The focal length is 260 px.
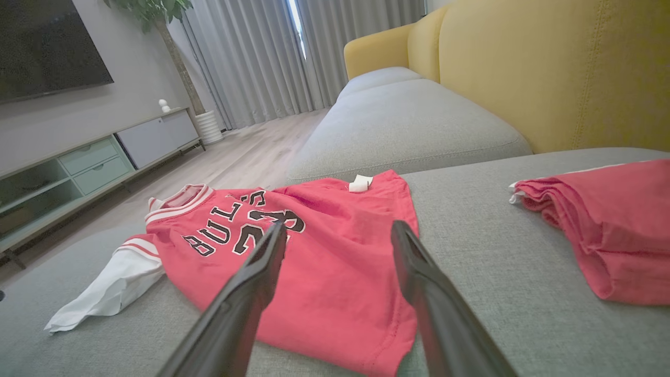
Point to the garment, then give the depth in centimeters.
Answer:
(324, 252), 23.7 centimeters

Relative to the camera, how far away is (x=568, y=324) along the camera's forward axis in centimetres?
15.1

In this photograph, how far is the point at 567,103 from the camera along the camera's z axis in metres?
0.443

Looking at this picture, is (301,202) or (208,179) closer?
(301,202)

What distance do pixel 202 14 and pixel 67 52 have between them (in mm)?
1840

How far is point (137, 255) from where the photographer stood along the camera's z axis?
0.312 metres

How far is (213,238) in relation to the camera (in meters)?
0.315

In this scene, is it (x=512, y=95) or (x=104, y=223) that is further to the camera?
(x=104, y=223)

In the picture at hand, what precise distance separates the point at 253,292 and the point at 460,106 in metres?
0.811

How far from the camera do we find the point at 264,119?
3.754 m

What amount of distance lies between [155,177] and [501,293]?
2.901 meters

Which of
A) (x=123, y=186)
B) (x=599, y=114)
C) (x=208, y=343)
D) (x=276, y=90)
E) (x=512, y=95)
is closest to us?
(x=208, y=343)

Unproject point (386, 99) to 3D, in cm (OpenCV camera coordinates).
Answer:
(19.1, -41.4, 96.9)

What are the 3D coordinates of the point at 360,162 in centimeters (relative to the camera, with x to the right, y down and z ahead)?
(5.5, -10.5, 56.9)

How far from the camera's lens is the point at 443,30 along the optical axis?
1.186 metres

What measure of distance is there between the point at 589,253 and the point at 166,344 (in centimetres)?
32.5

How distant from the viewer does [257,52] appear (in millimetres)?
3315

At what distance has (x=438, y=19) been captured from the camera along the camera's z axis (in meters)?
1.288
